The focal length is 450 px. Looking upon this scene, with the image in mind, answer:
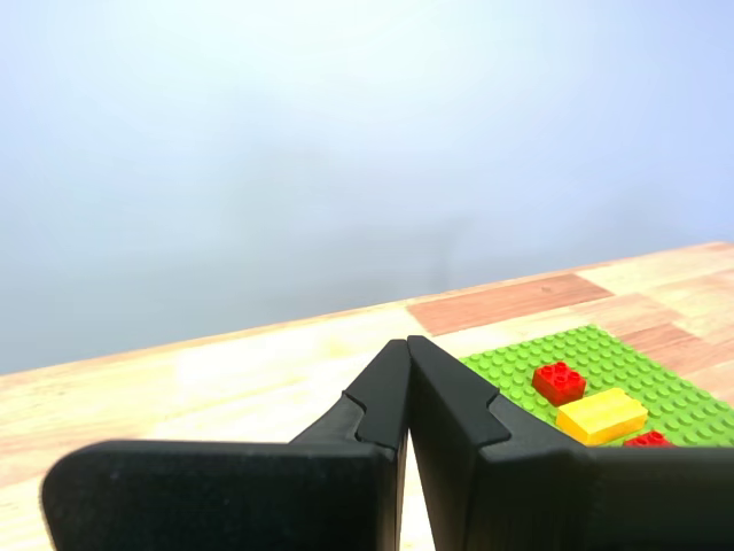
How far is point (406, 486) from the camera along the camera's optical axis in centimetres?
31.5

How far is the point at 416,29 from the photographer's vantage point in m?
0.946

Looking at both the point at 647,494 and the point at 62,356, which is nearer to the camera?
the point at 647,494

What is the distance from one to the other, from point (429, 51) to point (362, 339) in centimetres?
74.6

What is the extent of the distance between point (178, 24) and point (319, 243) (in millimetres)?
497

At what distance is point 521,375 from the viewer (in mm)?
434

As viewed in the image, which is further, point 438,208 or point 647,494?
point 438,208

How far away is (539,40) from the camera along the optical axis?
1.064 metres

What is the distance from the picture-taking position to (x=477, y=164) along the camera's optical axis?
1.121m

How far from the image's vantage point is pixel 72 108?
2.454ft

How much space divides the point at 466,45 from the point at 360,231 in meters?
0.477

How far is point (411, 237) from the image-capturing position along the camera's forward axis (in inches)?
44.39

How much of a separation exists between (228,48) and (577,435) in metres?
0.824

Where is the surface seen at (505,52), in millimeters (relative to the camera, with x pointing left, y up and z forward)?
(-329, 516, 1041)

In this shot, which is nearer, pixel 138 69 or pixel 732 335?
pixel 732 335

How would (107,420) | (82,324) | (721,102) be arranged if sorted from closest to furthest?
(107,420) → (82,324) → (721,102)

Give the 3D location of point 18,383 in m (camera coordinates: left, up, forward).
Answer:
(0.323, -0.102, 0.419)

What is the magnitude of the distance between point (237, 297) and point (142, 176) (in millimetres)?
316

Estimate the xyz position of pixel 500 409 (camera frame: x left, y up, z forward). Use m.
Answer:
(-0.021, -0.020, 0.068)

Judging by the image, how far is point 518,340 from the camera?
0.495 meters

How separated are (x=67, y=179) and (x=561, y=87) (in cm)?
111.8

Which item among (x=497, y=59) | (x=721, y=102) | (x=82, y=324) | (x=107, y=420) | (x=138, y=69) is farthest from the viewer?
(x=721, y=102)

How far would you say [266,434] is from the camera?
1.182 ft
